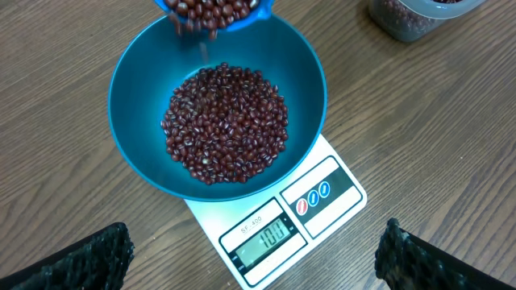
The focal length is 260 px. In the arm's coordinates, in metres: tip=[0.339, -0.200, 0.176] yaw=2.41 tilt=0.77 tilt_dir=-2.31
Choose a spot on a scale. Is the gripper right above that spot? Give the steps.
Scale: pixel (264, 228)
Going straight down, the gripper lands at: (256, 233)
Gap right in the image ~ 0.007 m
Gap up in the image ~ 0.005 m
Image right, in the arm's axes = (cos(yaw), sin(yaw)) = (cos(2.41), sin(2.41)) = (-0.744, 0.668)
Image up, in the arm's axes = (-sin(yaw), cos(yaw)) = (-0.668, -0.744)
Move = gap right * image right + gap up * image up = 0.007 * (-0.744, 0.668) + 0.005 * (-0.668, -0.744) = (-0.009, 0.001) m
New position = tip + move = (0.339, -0.200) + (-0.009, 0.001) = (0.330, -0.199) m
Length of the move = sqrt((-0.009)**2 + 0.001**2) = 0.009 m
Lined up (within 0.02 m)? 0.009 < 0.02, so yes
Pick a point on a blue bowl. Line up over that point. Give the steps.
Blue bowl: pixel (268, 47)
Going straight down, the gripper lands at: (256, 233)
Gap right in the image ~ 0.010 m
Gap up in the image ~ 0.169 m
Image right, in the arm's axes = (cos(yaw), sin(yaw)) = (cos(2.41), sin(2.41)) = (-0.744, 0.668)
Image up, in the arm's axes = (-sin(yaw), cos(yaw)) = (-0.668, -0.744)
Move = gap right * image right + gap up * image up = 0.010 * (-0.744, 0.668) + 0.169 * (-0.668, -0.744) = (-0.120, -0.119) m
New position = tip + move = (0.339, -0.200) + (-0.120, -0.119) = (0.219, -0.319) m
Length of the move = sqrt((-0.120)**2 + (-0.119)**2) = 0.169 m
Lined up already (within 0.02 m)? 0.169 >= 0.02, so no
